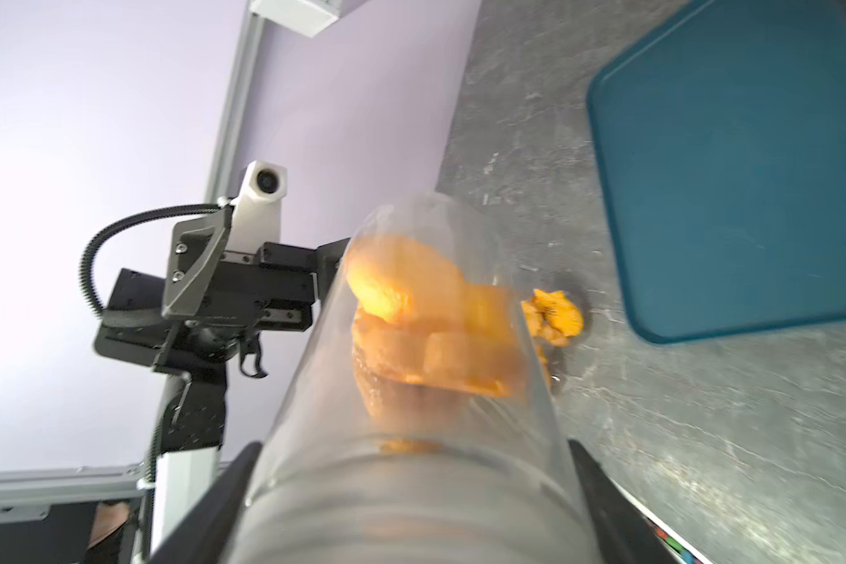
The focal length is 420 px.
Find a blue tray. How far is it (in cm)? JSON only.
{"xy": [777, 220], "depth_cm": 33.9}
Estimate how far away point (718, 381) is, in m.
0.358
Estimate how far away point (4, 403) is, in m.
0.604
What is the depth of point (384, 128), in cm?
77.5
